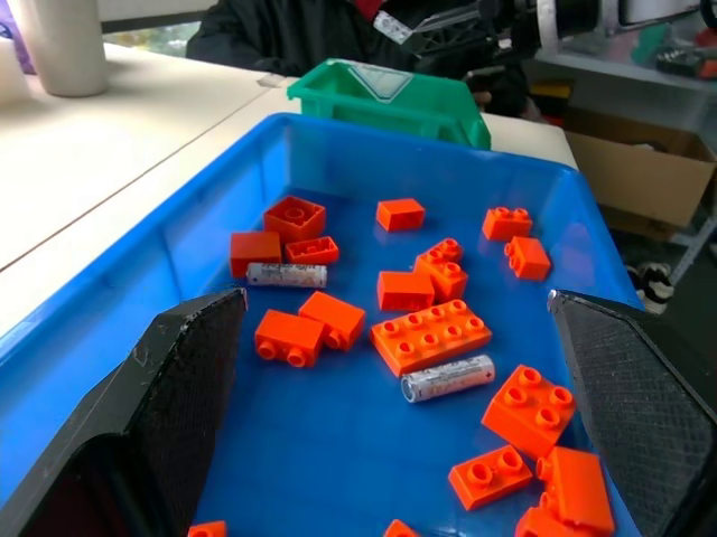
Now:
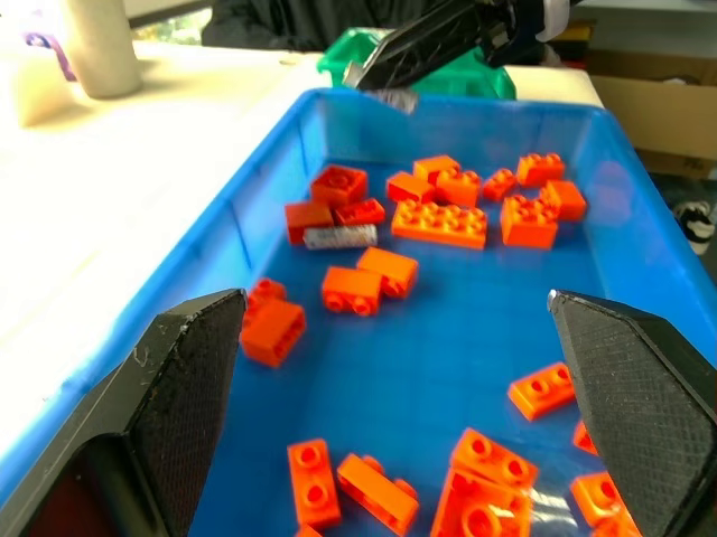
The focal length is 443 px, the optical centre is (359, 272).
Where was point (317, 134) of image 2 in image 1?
[280, 161]
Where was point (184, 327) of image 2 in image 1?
on the gripper
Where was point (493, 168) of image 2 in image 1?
[459, 217]
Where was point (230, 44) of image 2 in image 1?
[213, 58]
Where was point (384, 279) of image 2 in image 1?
[327, 328]
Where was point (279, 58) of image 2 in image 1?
[258, 79]
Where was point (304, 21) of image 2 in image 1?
[292, 46]
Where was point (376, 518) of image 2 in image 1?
out of view
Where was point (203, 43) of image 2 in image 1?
[187, 54]
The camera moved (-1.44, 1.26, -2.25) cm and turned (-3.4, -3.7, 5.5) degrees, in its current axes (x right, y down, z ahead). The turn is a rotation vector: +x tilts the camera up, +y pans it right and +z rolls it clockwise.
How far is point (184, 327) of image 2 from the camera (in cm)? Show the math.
Same point in image 1: it moves with the camera, so can't triangulate
Depth by eye ≈ 6.9 cm
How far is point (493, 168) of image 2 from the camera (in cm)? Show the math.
Same point in image 1: (459, 217)
Lens distortion: small
Corrected for the turn = (459, 217) rotated by (3.4, 3.7, -5.5) degrees = (483, 178)
Parallax in x = 483 − 493 = -10 px
Pixels from centre = 483 − 359 = 124 px
Depth = (focal length × move right − pixels from centre × move ahead) ÷ parallax = (443 × (-1.44) − 124 × (-2.25)) ÷ (-10) = (-637.92 − (-279)) ÷ (-10) = -358.92 ÷ (-10) = 35.9 cm
